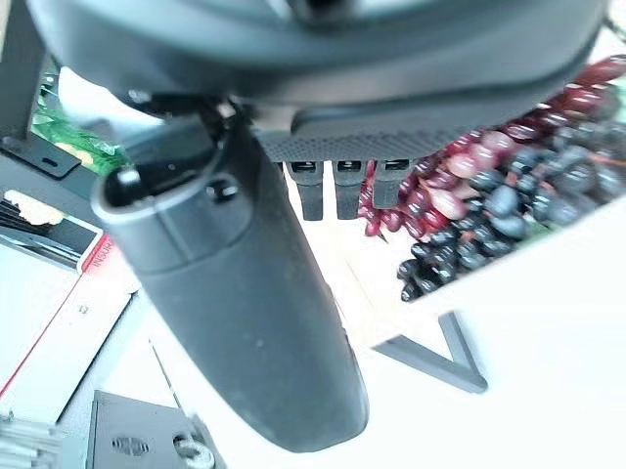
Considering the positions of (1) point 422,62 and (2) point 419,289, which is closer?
(1) point 422,62

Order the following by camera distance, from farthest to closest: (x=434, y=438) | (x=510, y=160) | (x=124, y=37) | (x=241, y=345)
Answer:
(x=434, y=438), (x=510, y=160), (x=241, y=345), (x=124, y=37)

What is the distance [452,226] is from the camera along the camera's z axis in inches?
9.84

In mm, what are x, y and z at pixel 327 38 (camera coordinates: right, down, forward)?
(2, -30, 42)

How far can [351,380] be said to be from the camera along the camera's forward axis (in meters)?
0.085

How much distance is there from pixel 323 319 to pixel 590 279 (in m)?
0.619

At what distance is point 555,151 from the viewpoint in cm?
21.7

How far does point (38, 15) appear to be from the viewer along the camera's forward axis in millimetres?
40

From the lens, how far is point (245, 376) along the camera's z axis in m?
0.070

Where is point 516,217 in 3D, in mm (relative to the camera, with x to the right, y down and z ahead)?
(153, -20, 218)

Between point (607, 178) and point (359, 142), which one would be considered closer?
point (359, 142)

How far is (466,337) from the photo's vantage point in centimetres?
60.2

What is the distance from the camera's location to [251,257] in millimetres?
60

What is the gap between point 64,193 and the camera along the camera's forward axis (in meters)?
0.215

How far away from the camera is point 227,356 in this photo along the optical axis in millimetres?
68

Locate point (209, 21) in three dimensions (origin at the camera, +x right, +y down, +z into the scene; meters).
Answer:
(-0.014, -0.030, 0.040)

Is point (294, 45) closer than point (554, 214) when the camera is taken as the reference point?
Yes

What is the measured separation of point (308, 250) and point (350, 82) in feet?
0.125

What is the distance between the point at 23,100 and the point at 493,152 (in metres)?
0.324

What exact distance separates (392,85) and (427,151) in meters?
0.032

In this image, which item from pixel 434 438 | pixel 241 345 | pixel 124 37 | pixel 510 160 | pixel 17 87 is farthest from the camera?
pixel 434 438

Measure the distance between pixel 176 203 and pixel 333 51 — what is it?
0.117 ft
